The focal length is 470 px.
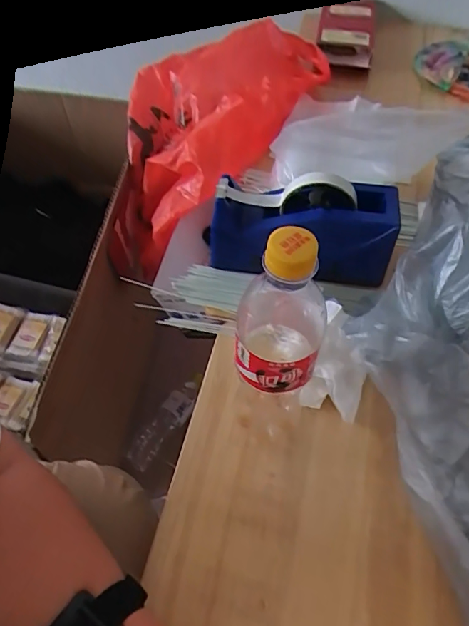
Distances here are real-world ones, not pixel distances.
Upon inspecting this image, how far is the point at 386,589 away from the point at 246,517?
4.90 inches

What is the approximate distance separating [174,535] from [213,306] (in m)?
0.249

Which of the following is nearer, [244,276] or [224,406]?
[224,406]

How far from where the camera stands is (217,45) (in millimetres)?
775

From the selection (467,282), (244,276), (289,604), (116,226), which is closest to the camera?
(289,604)

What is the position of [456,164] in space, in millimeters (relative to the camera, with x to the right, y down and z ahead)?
(281, -188, 592)

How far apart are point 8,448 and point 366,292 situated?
413mm

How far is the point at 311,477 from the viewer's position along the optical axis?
1.423ft

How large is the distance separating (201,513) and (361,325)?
232mm

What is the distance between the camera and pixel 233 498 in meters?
0.423

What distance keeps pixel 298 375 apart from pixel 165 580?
0.687 ft

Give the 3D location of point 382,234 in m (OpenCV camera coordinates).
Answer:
(0.157, -0.083, 0.496)

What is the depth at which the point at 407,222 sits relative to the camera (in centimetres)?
66.4

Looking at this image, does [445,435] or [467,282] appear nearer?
[445,435]

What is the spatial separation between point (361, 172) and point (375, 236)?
103 mm

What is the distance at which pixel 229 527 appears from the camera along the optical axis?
0.410m

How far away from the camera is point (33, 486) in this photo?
32.7cm

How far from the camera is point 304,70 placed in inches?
30.78

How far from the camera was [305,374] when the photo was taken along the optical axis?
346mm

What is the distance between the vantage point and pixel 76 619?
27.4cm

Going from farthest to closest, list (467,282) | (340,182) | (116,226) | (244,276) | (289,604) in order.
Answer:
(116,226) > (244,276) > (340,182) > (467,282) > (289,604)

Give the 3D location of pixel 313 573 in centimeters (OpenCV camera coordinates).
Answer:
(6.5, 21.3, 38.4)

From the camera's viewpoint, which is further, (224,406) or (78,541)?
(224,406)
